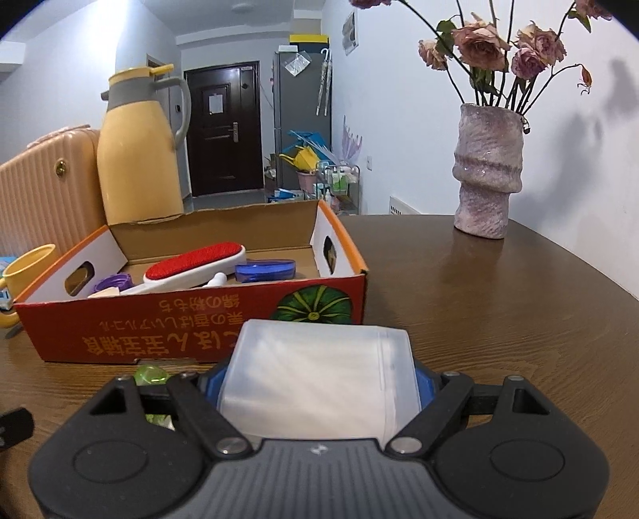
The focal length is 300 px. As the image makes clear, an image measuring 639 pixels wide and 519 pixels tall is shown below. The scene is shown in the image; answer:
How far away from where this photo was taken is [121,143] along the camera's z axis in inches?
12.89

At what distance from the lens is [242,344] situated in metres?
0.12

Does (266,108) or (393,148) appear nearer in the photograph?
(393,148)

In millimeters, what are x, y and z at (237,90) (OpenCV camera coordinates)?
(-1219, -2912, 3533)

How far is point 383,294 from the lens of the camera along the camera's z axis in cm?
31.3

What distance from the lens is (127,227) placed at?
1.188ft

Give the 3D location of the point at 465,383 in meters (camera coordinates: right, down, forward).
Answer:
(0.046, 0.030, 0.084)

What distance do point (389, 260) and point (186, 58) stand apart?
485.9 cm

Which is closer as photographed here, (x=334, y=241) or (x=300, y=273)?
(x=334, y=241)

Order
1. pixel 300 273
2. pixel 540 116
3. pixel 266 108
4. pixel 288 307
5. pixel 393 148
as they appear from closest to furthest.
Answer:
pixel 288 307 < pixel 300 273 < pixel 540 116 < pixel 393 148 < pixel 266 108

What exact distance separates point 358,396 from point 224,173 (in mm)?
4618

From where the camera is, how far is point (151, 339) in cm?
20.0

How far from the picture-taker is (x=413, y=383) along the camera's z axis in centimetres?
10.7

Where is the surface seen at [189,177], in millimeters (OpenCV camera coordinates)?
(-2019, -1712, 4030)

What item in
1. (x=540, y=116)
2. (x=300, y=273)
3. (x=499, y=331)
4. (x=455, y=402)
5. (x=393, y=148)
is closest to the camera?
(x=455, y=402)

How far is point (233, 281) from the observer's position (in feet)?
1.11

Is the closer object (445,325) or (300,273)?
(445,325)

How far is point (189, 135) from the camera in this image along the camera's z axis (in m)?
3.75

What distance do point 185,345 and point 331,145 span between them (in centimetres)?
285.5

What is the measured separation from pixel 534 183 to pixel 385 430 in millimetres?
709

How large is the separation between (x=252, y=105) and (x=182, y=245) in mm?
4274

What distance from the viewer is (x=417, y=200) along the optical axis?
3.900 feet

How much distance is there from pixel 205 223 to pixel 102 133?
246mm
